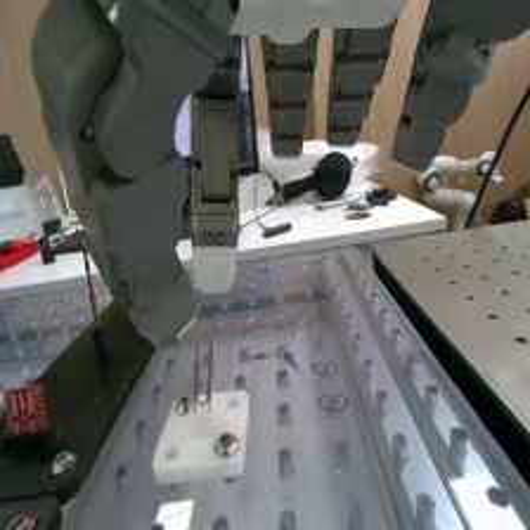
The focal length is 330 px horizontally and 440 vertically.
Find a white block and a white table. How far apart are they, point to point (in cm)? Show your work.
White block: pixel (190, 457), depth ≈ 13.8 cm
White table: pixel (311, 228), depth ≈ 70.8 cm
Offset in the image plane ≈ 17.5 cm
Depth offset = 70.8 - 13.8 = 57.0 cm
Straight-line distance = √(offset in the image plane² + depth offset²) = √(17.5² + 57.0²) = 59.6 cm
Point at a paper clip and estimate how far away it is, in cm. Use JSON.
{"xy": [204, 377], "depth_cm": 19.6}
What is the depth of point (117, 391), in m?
0.186
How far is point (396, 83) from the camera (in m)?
2.288
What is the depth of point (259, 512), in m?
0.121
